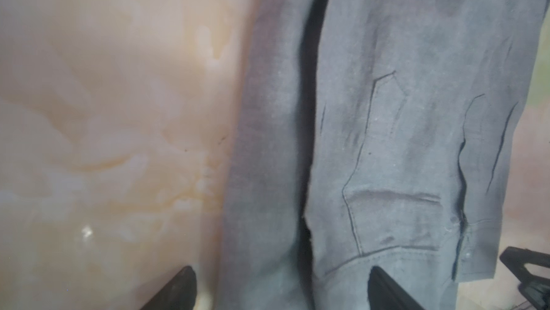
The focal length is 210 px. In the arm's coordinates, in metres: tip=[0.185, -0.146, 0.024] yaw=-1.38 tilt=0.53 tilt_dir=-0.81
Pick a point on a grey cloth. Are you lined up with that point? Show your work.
Grey cloth: pixel (386, 81)
Spot straight below the gripper: (270, 268)
Gap right in the image ~ 0.064 m
Gap up in the image ~ 0.085 m
Image right, in the arm's axes = (cos(yaw), sin(yaw)) = (cos(-1.38), sin(-1.38)) = (0.190, -0.982)
Image up, in the arm's axes = (-sin(yaw), cos(yaw)) = (0.982, 0.190)
Move = gap right * image right + gap up * image up = 0.064 * (0.190, -0.982) + 0.085 * (0.982, 0.190) = (0.096, -0.047) m
New position = tip + move = (0.185, -0.146) + (0.096, -0.047) = (0.281, -0.193) m
Distance to move = sqrt(0.096**2 + (-0.047)**2) = 0.107 m
Lined up (within 0.02 m)? 0.107 >= 0.02, so no
